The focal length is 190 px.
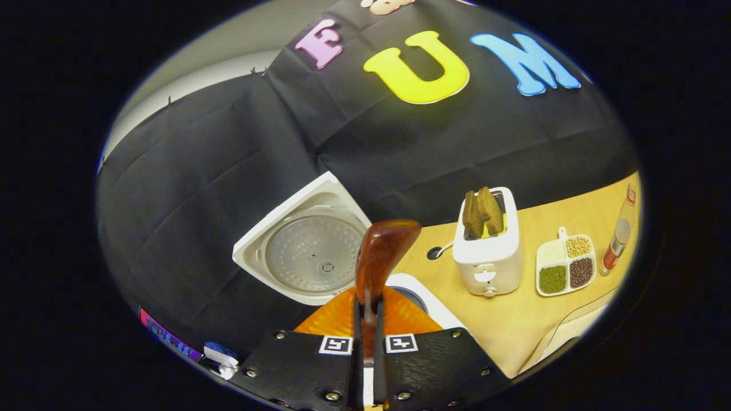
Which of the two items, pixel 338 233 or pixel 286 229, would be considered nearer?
pixel 286 229

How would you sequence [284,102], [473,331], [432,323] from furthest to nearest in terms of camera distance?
1. [284,102]
2. [473,331]
3. [432,323]

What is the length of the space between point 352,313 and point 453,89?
67.0cm

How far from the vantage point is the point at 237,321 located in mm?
486

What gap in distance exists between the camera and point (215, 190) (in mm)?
578

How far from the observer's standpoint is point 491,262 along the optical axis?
9.26 inches

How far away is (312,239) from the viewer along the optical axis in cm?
28.6

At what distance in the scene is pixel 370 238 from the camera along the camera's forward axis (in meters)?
0.08

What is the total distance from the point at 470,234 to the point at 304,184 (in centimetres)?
74.8

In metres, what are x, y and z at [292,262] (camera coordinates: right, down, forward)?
(-0.132, 0.107, 0.289)

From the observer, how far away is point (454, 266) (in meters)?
0.45

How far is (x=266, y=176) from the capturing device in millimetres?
739

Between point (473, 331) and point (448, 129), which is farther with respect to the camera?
point (448, 129)

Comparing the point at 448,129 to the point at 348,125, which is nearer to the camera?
the point at 448,129

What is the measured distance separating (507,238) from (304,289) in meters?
0.39

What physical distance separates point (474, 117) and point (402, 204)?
0.50 metres

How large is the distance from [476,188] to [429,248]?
11.89 inches

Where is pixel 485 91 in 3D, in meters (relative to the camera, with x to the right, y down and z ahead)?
(0.371, -0.421, 0.372)

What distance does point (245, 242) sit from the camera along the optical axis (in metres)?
0.24

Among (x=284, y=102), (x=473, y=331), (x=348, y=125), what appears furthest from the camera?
(x=284, y=102)

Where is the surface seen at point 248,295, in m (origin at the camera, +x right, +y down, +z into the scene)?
(-0.509, 0.418, 0.574)

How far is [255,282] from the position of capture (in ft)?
2.02

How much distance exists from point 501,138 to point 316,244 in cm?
63.4
